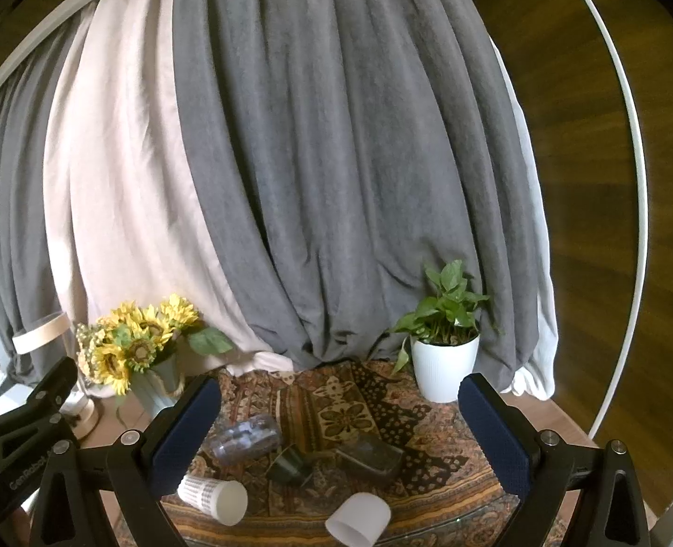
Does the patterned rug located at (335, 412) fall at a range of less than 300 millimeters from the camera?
No

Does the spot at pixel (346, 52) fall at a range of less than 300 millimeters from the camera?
No

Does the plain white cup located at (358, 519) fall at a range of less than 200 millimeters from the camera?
No

